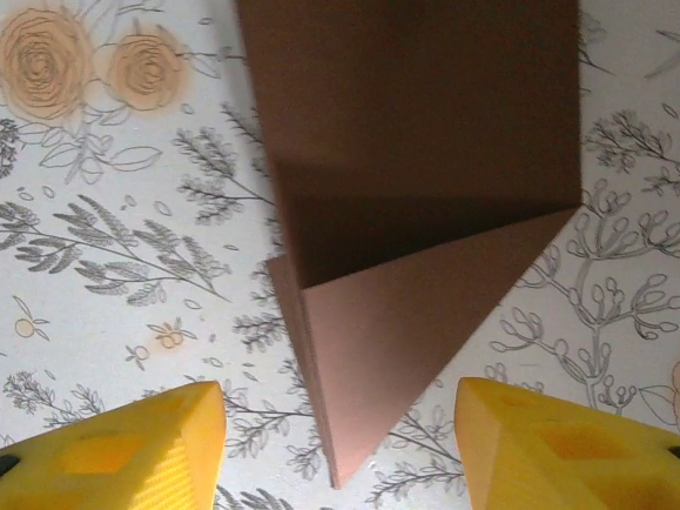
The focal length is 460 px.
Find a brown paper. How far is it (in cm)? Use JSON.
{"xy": [413, 68], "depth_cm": 12.6}
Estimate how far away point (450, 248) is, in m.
0.136
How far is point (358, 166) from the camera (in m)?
0.129
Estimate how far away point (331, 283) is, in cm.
12.6
